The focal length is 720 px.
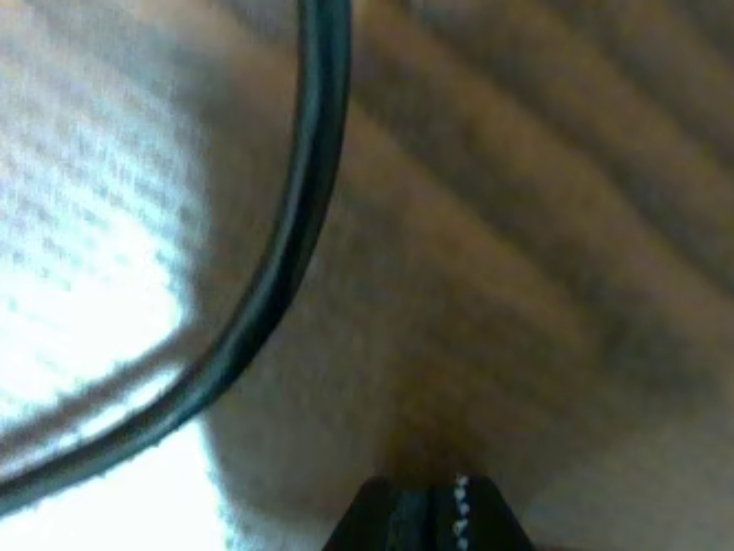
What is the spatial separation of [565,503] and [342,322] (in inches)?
1.56

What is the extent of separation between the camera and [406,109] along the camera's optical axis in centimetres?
7.8

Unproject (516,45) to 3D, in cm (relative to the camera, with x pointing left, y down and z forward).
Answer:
(-1.6, -2.5, 7.6)

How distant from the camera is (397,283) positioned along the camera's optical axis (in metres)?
0.09

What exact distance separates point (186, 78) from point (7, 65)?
19 mm

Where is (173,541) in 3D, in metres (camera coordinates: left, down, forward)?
(0.026, 0.036, 0.099)

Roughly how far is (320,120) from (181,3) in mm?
19

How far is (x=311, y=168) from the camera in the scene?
0.256ft

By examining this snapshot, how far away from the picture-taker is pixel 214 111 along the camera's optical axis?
8.0 cm

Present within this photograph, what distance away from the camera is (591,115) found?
0.08 m

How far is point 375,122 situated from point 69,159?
0.03 metres

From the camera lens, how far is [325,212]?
81 mm

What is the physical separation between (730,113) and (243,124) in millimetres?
55

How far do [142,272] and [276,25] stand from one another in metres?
0.03

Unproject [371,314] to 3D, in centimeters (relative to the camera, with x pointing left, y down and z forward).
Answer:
(-0.1, 0.5, 8.7)

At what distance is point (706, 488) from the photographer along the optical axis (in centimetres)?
9.4

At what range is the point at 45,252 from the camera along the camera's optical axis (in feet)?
0.28

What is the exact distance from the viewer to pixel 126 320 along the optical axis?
0.09m
